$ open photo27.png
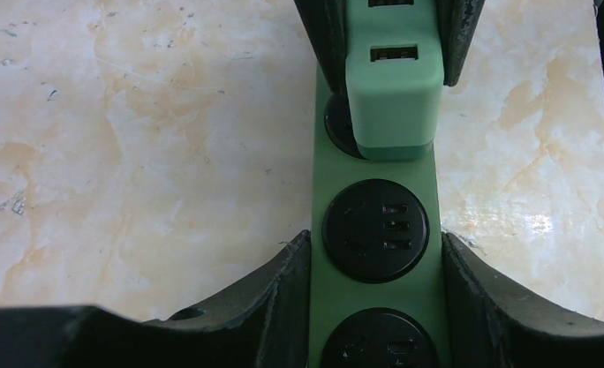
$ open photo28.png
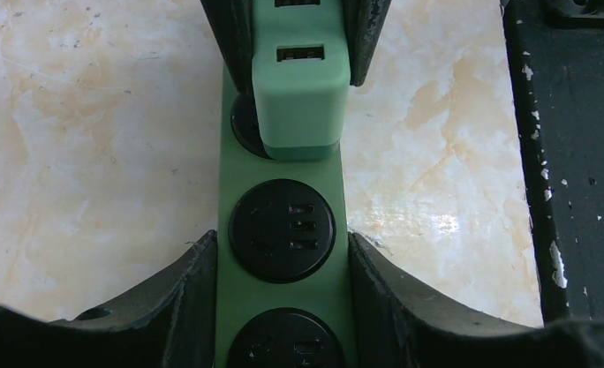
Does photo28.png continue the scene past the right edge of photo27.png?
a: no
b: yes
b
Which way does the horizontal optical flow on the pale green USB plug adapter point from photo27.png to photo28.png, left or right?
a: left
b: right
a
